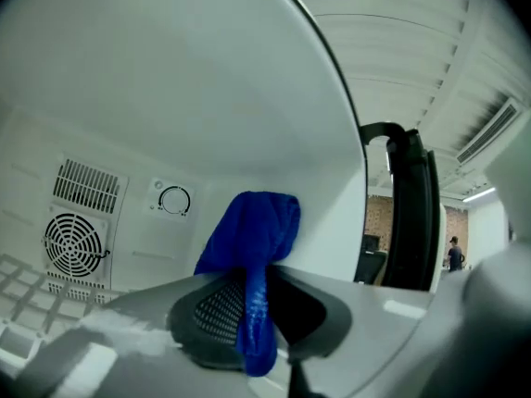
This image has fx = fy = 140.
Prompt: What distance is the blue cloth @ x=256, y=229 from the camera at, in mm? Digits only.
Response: 107

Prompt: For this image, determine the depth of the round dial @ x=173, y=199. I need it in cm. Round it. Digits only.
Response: 19

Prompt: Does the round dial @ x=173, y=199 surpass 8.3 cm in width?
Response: no

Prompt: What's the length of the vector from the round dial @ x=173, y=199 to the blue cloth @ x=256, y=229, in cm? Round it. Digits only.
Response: 14

